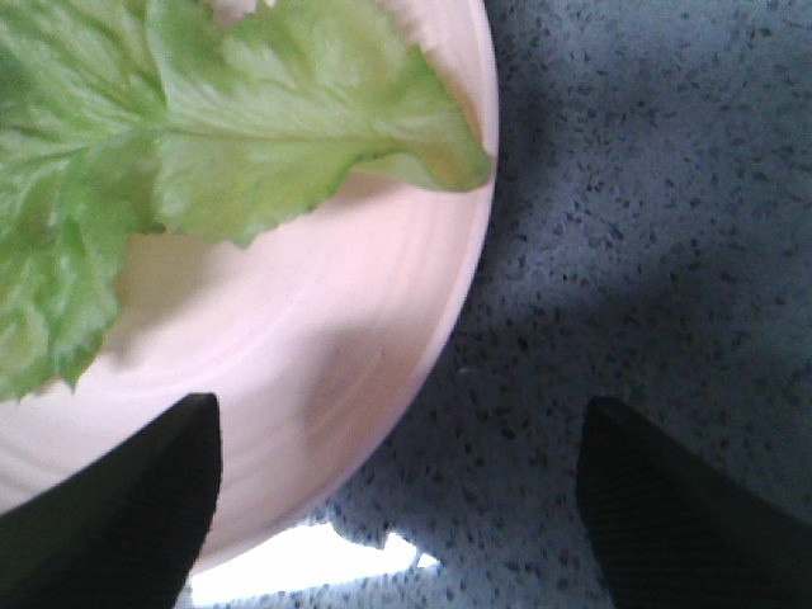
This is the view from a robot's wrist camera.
**Question:** Is the plate at (314, 329) on the left or right of the gripper as seen in the photo? Tell me briefly.
**Answer:** Looks like left.

**Question:** Is the leaf at (150, 117) right of the gripper or left of it? Tell me briefly.
**Answer:** Looks like left.

